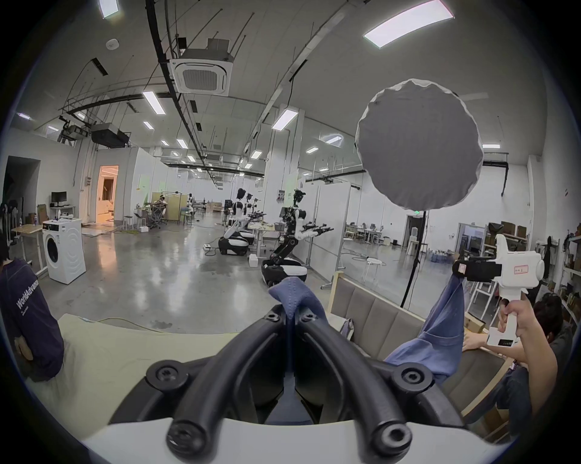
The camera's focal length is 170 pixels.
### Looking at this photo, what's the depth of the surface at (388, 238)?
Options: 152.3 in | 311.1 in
311.1 in

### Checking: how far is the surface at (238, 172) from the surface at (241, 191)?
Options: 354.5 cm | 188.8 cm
354.5 cm

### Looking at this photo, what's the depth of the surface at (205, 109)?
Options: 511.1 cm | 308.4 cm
511.1 cm

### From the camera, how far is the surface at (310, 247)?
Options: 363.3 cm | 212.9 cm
363.3 cm

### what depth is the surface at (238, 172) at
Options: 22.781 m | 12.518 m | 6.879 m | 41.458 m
6.879 m

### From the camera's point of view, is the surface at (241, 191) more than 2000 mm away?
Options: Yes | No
Yes

